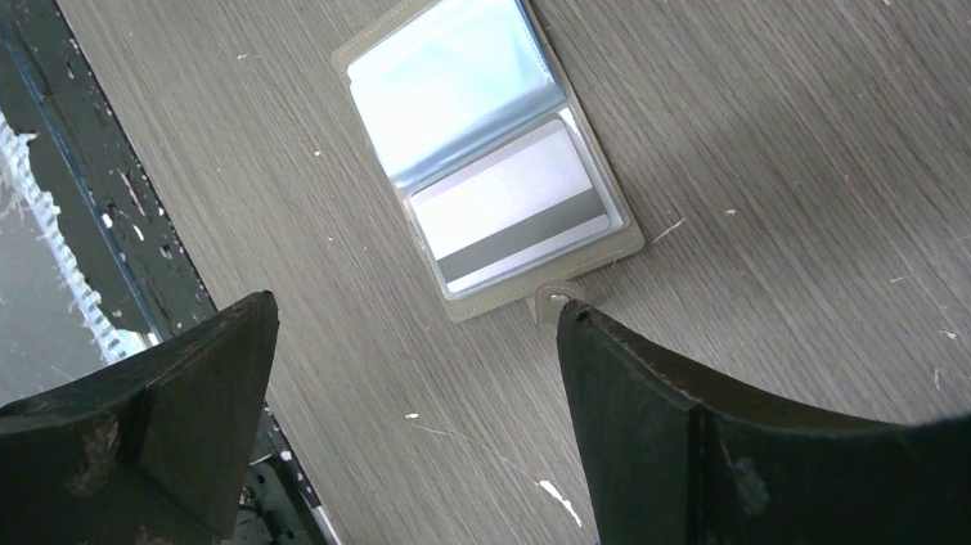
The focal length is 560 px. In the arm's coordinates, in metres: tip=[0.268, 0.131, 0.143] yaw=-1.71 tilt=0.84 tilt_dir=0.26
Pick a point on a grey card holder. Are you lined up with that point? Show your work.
Grey card holder: pixel (454, 97)
Going straight down, the gripper lands at: (523, 253)
Offset right in the image ≈ -0.033 m
Offset up in the image ≈ 0.073 m
Image right, in the arm's axes = (cos(yaw), sin(yaw)) = (cos(-1.71), sin(-1.71)) = (-0.139, -0.990)
Image up, in the arm's axes = (-sin(yaw), cos(yaw)) = (0.990, -0.139)
Move = offset right × image right + offset up × image up = -0.033 × (-0.139, -0.990) + 0.073 × (0.990, -0.139) = (0.077, 0.023) m
New position = tip + move = (0.268, 0.131) + (0.077, 0.023) = (0.345, 0.154) m
Length of the move = √(0.077² + 0.023²) = 0.080 m
Lined up (within 0.02 m)? 0.080 ≥ 0.02, so no
